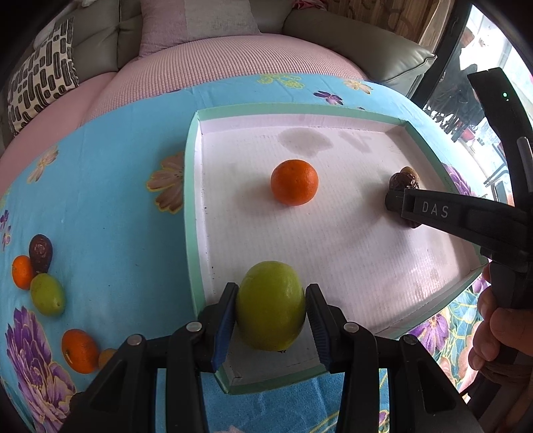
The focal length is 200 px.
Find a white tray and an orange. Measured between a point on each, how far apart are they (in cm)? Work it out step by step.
White tray: at (192, 207), depth ≈ 12.7 cm
Orange: at (294, 186), depth ≈ 14.0 cm
Difference in the image plane ≈ 7.0 cm
Depth difference = 14.0 − 12.7 = 1.3 cm
Total distance = √(difference in the image plane² + depth difference²) = √(7.0² + 1.3²) = 7.1 cm
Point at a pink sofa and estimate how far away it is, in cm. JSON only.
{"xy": [200, 67], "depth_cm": 28.6}
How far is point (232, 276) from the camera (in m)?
0.134
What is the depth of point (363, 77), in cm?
39.3
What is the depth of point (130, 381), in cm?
4.1
